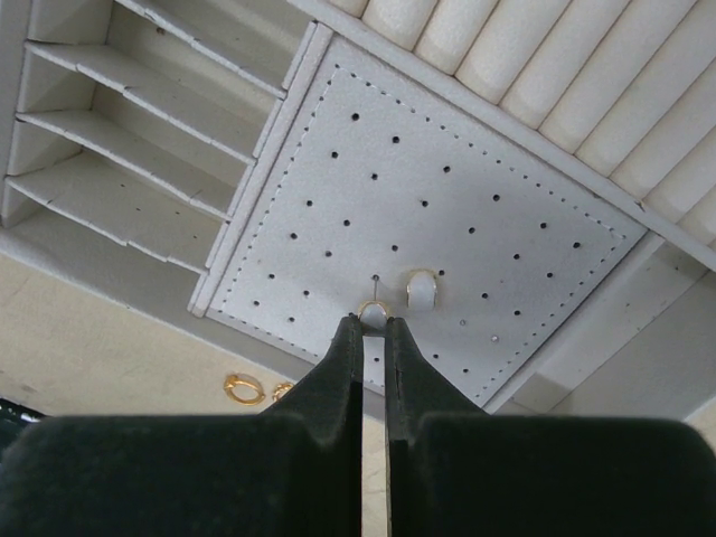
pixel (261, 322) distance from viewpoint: 16.3 centimetres
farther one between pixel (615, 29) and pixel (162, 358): pixel (162, 358)
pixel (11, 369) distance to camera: 29.6 centimetres
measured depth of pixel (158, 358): 28.0 centimetres
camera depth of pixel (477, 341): 15.9 centimetres
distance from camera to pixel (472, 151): 12.8 centimetres
